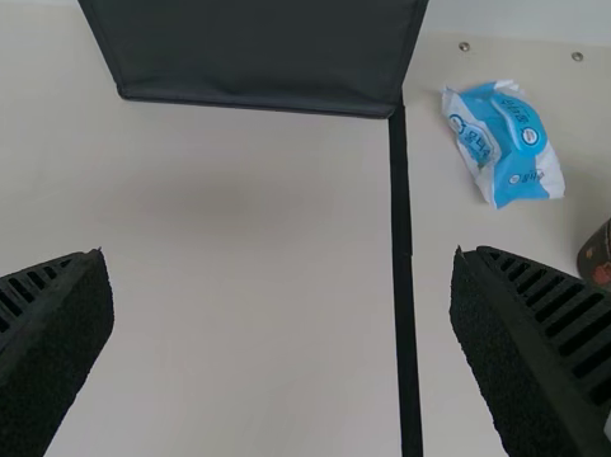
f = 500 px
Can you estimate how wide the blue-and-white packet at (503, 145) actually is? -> approx. 0.083 metres
